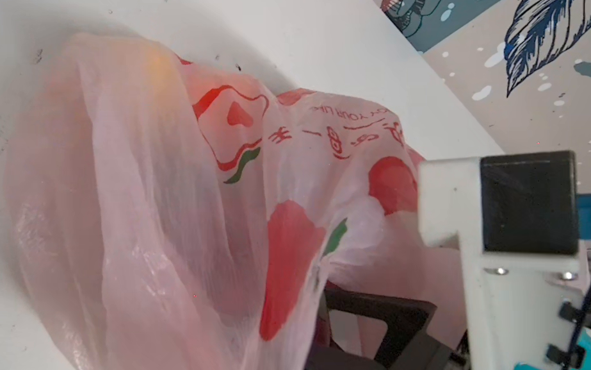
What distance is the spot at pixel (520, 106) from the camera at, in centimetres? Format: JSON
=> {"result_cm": 74.6}
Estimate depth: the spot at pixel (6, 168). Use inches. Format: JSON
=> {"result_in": 8.8}
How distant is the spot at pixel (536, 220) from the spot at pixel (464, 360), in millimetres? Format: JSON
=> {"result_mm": 62}
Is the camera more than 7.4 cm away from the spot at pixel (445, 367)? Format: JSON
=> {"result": true}
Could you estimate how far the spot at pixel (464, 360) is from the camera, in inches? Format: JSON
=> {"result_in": 7.5}
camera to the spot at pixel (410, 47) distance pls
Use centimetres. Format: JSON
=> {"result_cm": 66.0}
